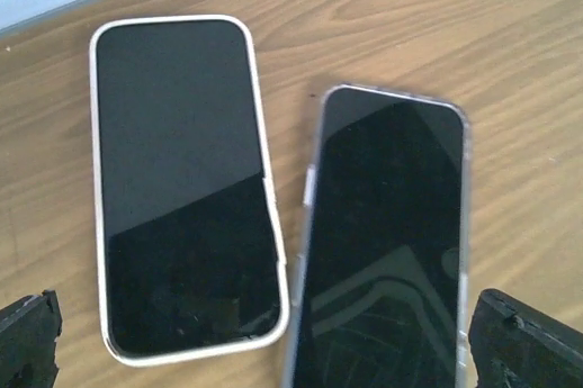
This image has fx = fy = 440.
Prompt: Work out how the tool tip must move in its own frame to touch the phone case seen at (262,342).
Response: 0.1 cm to the right, then 7.2 cm down, then 5.9 cm forward

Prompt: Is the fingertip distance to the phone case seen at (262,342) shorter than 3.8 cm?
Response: no

